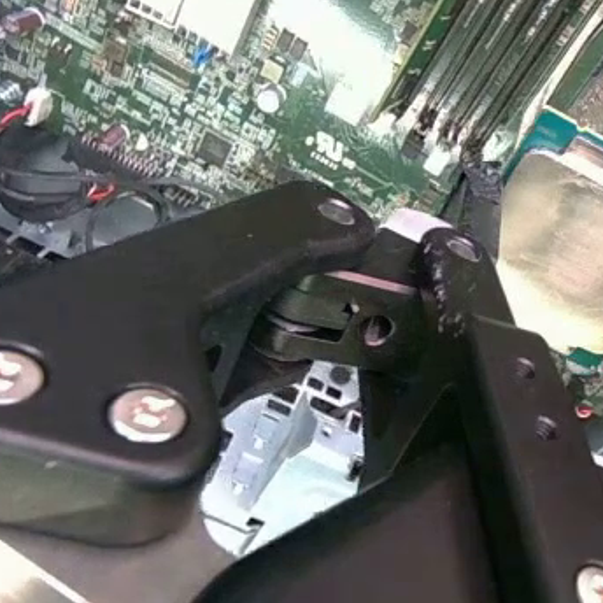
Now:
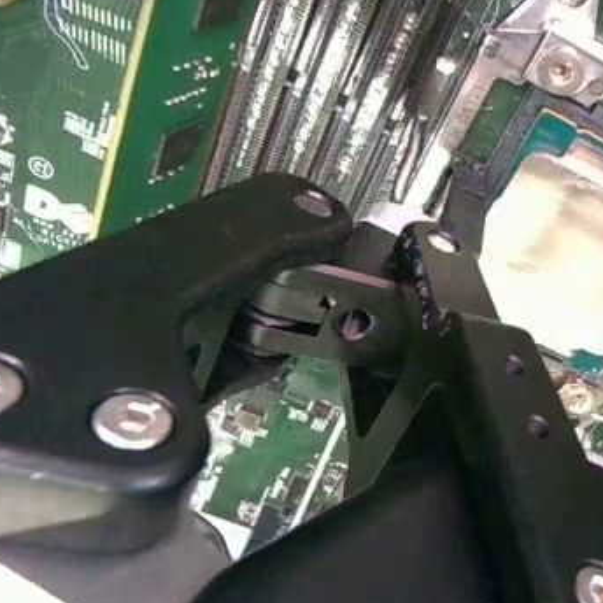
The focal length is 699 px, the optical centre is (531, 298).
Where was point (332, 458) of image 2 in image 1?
hidden
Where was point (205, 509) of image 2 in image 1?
hidden
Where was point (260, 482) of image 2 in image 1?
hidden
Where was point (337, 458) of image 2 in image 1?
hidden
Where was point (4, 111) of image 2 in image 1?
out of view
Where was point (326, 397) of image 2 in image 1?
hidden
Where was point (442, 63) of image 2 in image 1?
out of view
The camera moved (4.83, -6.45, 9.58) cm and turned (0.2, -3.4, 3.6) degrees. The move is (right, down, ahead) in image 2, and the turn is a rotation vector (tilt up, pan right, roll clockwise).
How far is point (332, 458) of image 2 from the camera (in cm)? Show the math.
Match in image 1: hidden, so can't triangulate
Depth by eye ≈ 20.2 cm
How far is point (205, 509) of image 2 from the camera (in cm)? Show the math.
Match in image 1: hidden, so can't triangulate
Depth by eye ≈ 21.7 cm
